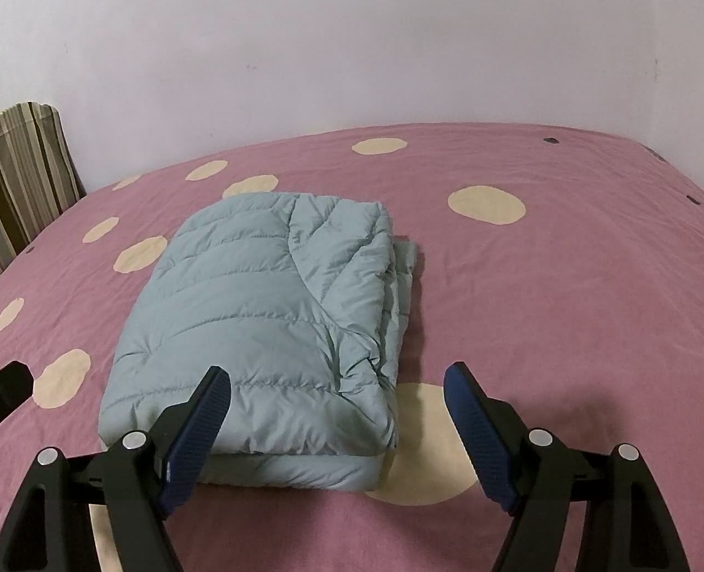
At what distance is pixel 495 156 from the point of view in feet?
1.828

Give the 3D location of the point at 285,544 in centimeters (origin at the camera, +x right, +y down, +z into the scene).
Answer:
(-3.7, 15.2, 15.2)

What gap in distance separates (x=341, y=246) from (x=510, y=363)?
160 mm

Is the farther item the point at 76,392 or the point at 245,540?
the point at 76,392

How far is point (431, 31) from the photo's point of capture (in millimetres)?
608

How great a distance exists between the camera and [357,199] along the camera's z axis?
478 millimetres

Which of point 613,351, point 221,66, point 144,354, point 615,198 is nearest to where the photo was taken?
point 144,354

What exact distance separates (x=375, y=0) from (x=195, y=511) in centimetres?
91.9

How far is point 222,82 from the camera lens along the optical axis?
710 millimetres

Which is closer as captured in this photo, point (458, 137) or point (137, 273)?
point (137, 273)

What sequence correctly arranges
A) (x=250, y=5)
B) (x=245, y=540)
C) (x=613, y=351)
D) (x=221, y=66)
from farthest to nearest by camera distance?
(x=221, y=66), (x=250, y=5), (x=613, y=351), (x=245, y=540)

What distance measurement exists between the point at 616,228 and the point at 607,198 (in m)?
0.100

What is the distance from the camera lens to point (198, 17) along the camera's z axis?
584 millimetres

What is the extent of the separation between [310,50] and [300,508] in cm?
85.7

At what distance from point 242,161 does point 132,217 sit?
0.284m

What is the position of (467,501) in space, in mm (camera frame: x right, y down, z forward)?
(70, 128, 161)

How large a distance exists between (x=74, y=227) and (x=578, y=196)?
112.6 cm

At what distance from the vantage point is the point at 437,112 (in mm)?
738

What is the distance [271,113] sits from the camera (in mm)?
766

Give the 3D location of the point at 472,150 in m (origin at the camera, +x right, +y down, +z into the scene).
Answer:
(0.234, -0.260, 0.582)

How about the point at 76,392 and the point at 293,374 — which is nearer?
the point at 293,374

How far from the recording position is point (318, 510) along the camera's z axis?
6.66 inches

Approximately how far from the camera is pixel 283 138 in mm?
812
